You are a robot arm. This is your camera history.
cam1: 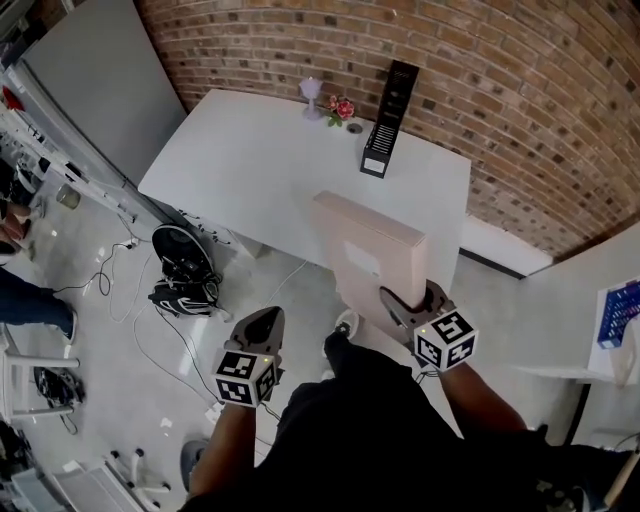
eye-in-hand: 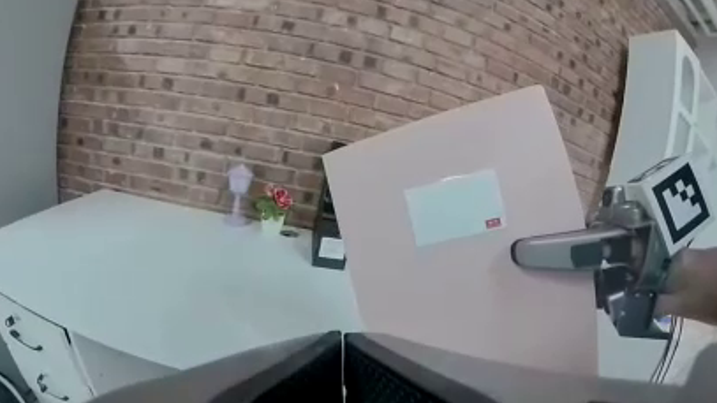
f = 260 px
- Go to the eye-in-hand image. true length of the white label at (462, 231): 90 mm
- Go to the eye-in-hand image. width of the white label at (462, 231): 60 mm
